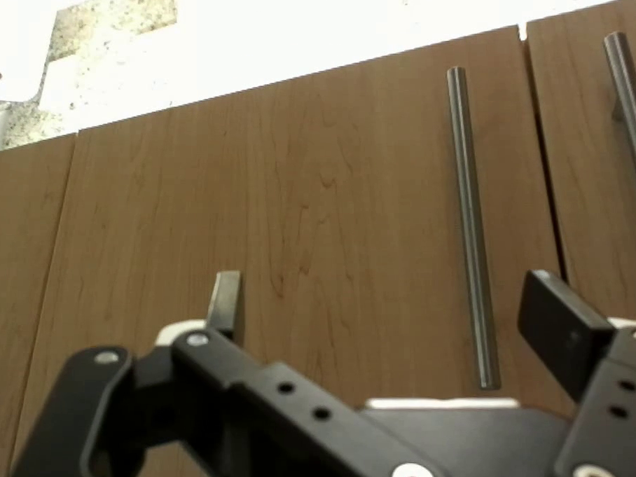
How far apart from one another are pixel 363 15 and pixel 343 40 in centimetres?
4.9

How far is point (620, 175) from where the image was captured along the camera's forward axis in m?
0.315

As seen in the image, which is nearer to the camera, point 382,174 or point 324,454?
point 324,454

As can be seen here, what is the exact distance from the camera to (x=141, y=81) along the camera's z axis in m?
0.935

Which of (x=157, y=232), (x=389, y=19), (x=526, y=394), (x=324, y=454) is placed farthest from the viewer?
(x=389, y=19)

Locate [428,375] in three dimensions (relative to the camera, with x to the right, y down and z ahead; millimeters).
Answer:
(65, 81, 310)

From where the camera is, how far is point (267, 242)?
38.1cm

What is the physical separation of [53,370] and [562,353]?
0.388m

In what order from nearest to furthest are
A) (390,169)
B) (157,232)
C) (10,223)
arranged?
1. (390,169)
2. (157,232)
3. (10,223)

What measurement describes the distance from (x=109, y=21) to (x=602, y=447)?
1.161 m

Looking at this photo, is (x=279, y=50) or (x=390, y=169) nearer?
(x=390, y=169)

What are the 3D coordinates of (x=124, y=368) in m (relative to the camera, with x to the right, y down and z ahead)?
(-0.040, 0.027, 0.103)

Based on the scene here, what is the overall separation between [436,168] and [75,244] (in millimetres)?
311

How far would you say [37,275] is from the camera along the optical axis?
44.4 cm

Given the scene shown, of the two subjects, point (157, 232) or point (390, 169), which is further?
point (157, 232)

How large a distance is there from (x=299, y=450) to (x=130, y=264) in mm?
368

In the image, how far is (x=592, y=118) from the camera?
0.334 metres

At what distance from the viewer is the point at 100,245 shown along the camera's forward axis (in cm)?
43.2

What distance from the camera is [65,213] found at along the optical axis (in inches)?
18.09

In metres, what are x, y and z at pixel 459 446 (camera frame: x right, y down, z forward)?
(0.024, 0.035, 0.088)

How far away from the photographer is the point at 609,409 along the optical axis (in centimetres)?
8.9

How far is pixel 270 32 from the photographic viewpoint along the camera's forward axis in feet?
2.817

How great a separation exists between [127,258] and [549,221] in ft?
1.032
